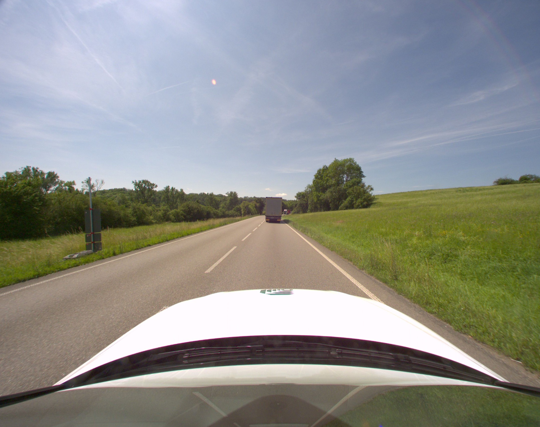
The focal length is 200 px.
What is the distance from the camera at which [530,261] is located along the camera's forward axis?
4.39 metres

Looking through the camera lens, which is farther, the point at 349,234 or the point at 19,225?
the point at 19,225

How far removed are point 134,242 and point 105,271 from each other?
4.95m

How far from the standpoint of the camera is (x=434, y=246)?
672 cm

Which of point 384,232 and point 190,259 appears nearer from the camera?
point 190,259

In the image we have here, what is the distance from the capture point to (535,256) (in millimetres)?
4769

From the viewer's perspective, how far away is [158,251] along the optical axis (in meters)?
8.10

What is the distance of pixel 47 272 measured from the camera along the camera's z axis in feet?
17.2

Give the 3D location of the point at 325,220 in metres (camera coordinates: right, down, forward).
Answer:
(6.43, 1.03, 25.13)

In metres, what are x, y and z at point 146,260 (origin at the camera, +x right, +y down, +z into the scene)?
(-4.17, 1.54, 6.63)

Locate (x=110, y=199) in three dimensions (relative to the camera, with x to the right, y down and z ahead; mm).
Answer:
(-30695, -2373, 37874)

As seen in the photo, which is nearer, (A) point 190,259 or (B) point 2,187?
(A) point 190,259

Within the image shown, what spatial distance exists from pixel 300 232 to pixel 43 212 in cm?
3534

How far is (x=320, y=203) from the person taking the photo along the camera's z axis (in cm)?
7962

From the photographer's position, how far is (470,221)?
9.75 metres

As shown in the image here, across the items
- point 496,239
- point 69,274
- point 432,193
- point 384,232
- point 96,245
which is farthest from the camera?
point 432,193

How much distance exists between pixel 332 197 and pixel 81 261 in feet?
212

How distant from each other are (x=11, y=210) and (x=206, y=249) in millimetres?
30211

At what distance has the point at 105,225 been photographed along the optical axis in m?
36.1

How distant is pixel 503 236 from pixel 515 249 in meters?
1.87

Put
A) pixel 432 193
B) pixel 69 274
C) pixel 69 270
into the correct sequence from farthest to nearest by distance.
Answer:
pixel 432 193 > pixel 69 270 > pixel 69 274

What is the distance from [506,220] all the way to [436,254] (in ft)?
18.5

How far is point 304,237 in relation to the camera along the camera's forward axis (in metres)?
12.2
